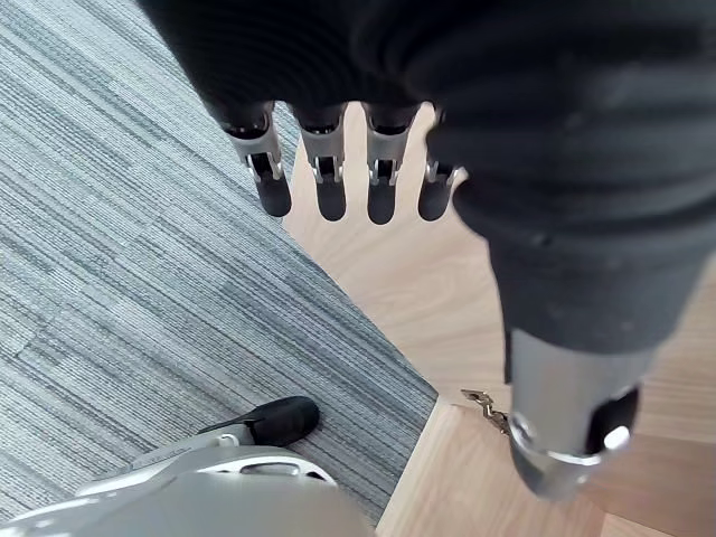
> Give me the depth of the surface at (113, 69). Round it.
60 centimeters.
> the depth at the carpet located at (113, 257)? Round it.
53 centimeters.
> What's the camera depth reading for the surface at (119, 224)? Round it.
55 centimeters.
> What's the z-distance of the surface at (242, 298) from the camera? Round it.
58 centimeters.
